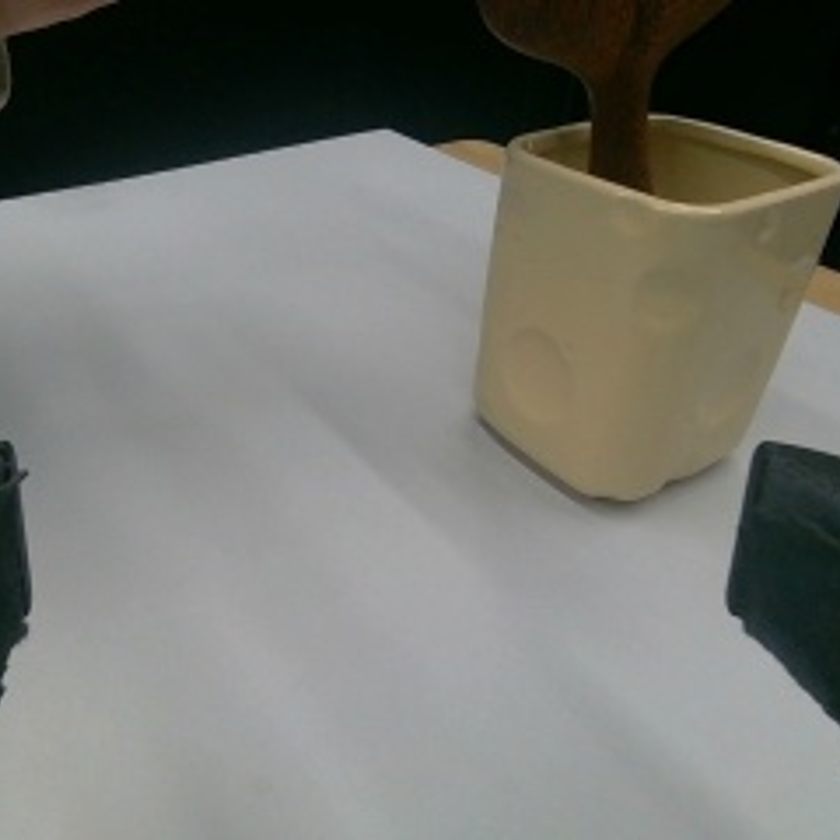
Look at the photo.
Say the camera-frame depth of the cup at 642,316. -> 21.8 cm
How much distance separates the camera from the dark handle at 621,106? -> 23.3 cm
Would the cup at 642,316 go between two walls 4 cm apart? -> No
